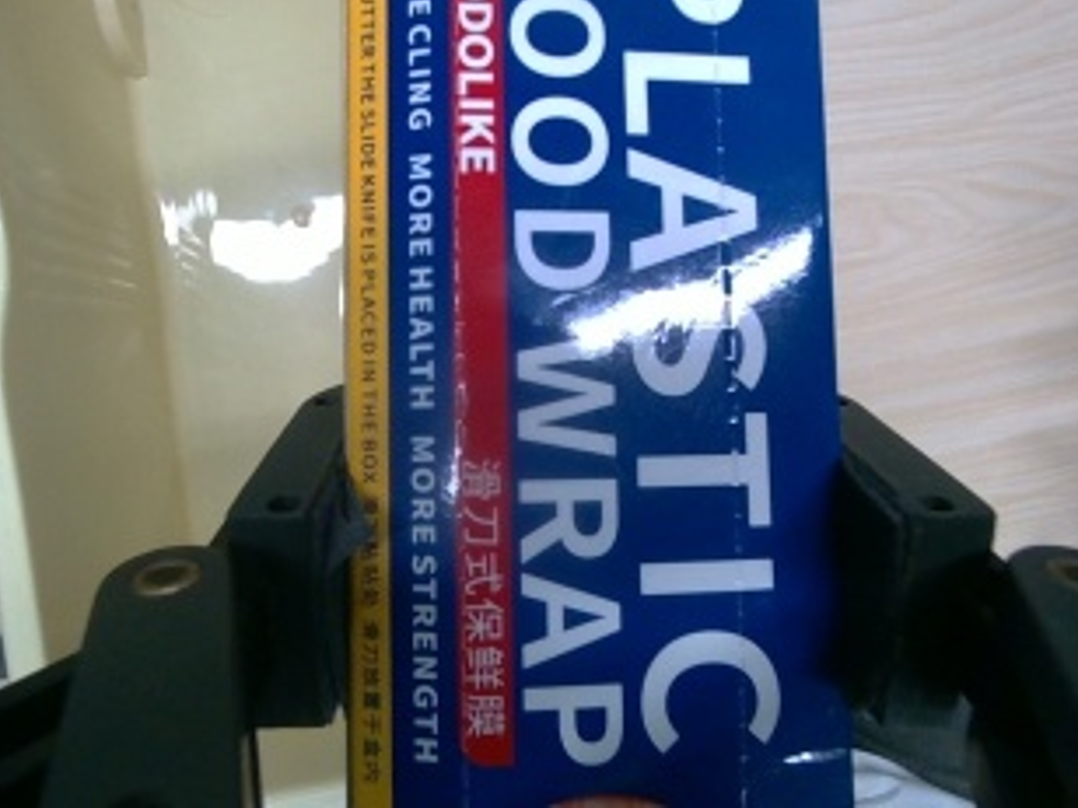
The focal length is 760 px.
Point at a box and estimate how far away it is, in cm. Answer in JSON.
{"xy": [593, 379], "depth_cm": 8.4}
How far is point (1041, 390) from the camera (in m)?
0.449
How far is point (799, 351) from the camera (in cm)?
8.6
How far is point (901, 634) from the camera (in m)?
0.075
